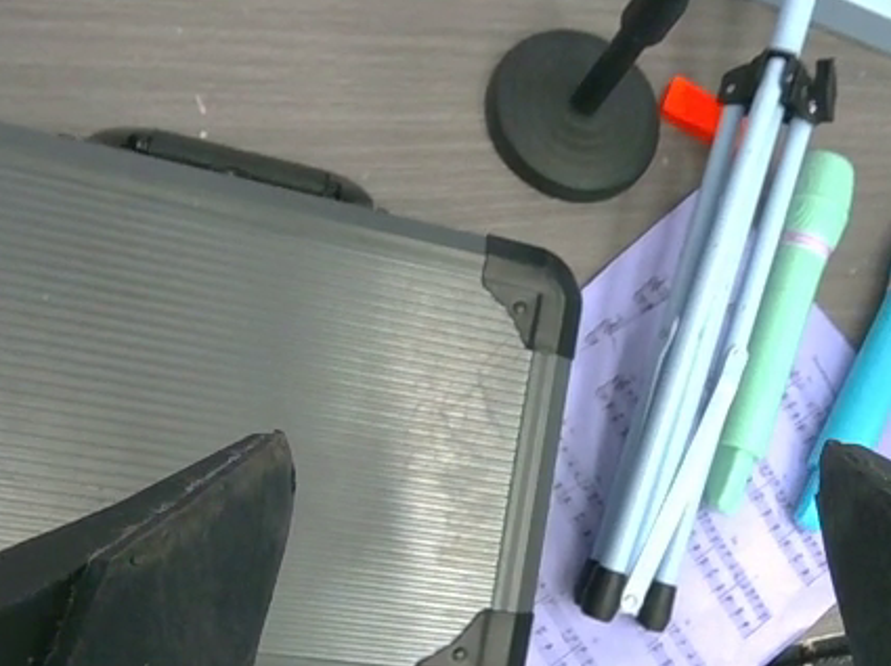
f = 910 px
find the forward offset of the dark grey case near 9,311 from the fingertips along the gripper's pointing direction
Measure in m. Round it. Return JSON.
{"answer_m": 0.15}
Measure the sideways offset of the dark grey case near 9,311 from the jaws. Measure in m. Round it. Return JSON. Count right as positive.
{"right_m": -0.21}
